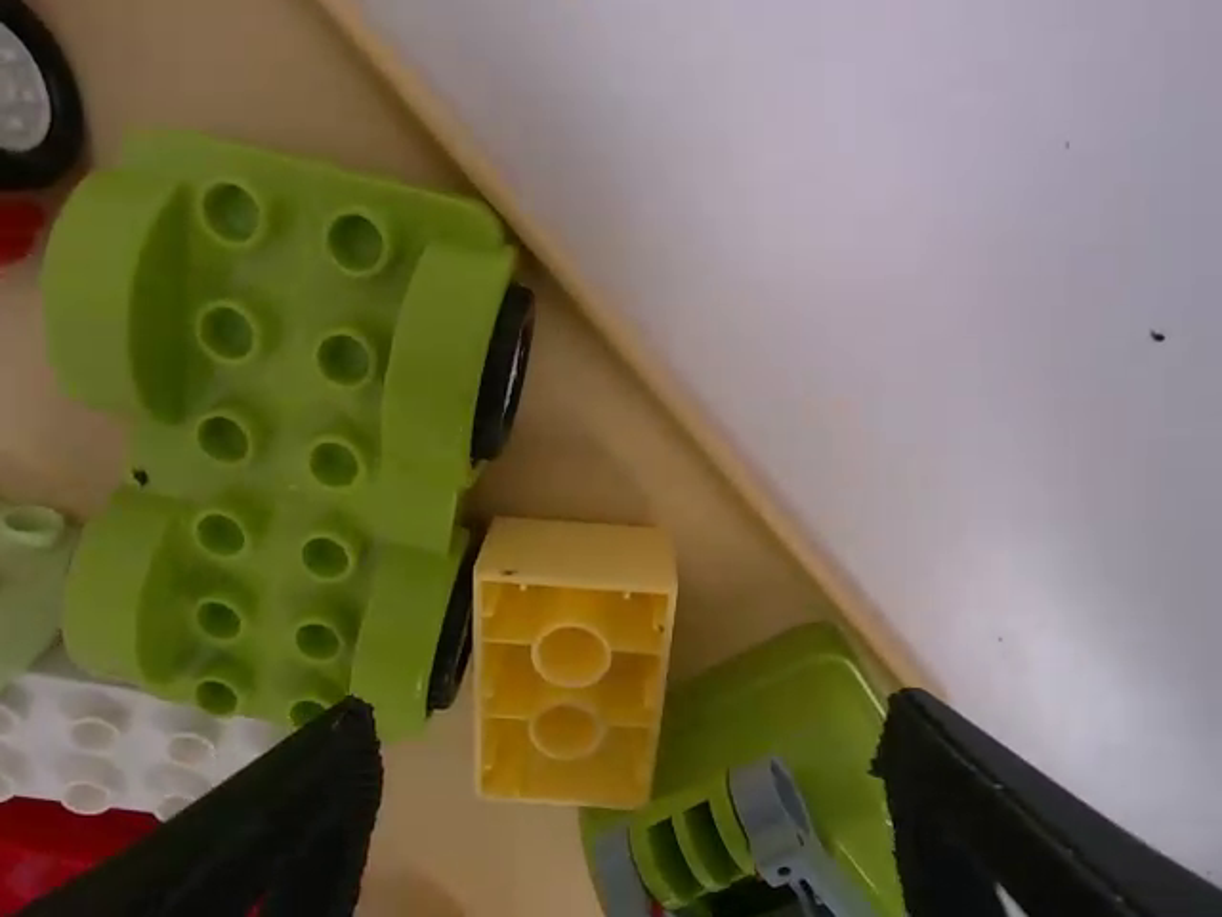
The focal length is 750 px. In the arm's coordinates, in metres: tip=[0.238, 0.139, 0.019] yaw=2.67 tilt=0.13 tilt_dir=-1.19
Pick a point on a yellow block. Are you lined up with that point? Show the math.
Yellow block: pixel (571, 658)
Going straight down, the gripper lands at: (646, 616)
Error right in the image ≈ -0.012 m
Error up in the image ≈ -0.009 m
Image right, in the arm's axes = (cos(yaw), sin(yaw)) = (cos(2.67), sin(2.67)) = (-0.891, 0.454)
Image up, in the arm's axes = (-sin(yaw), cos(yaw)) = (-0.454, -0.891)
Move = error right * image right + error up * image up = -0.012 * (-0.891, 0.454) + (-0.009) * (-0.454, -0.891) = (0.015, 0.003) m
Target = tip + move = (0.238, 0.139) + (0.015, 0.003) = (0.253, 0.142) m
Distance to move = sqrt(0.015^2 + 0.003^2) = 0.015 m
Lined up (within 0.02 m)? 0.015 < 0.02, so yes
